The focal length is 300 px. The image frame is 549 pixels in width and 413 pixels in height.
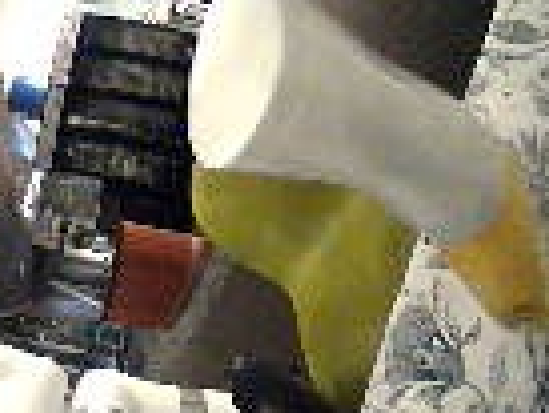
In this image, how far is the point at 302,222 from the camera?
2.791 feet

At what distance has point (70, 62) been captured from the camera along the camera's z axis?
2.630 m

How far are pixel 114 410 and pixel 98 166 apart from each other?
3.303 meters

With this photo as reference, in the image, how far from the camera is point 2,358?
25.2 centimetres

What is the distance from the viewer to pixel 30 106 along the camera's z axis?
9.247 feet

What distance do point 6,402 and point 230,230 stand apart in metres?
0.697

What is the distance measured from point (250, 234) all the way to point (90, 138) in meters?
2.933

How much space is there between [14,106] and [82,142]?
3.493 ft

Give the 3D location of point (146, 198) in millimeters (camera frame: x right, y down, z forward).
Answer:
(-1407, -128, 3299)

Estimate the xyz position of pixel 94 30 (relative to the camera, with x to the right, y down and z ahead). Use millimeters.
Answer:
(-1724, -2098, 2856)

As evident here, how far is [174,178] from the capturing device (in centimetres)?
343.8

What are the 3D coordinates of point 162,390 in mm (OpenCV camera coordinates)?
(-147, 274, 382)

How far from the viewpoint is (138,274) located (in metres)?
2.486

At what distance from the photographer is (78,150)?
2.914 meters

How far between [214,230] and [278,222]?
179 millimetres

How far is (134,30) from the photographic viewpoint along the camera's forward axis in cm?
306.1

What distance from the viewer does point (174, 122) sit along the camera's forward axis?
3397mm
